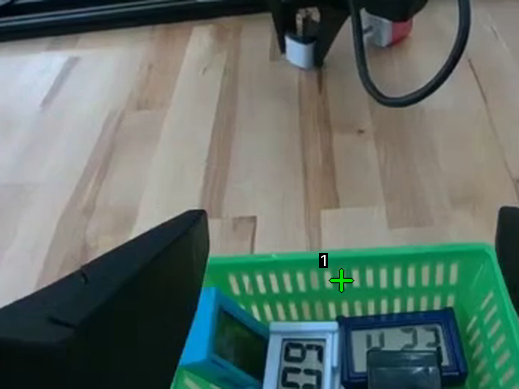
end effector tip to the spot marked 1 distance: 14.7 cm
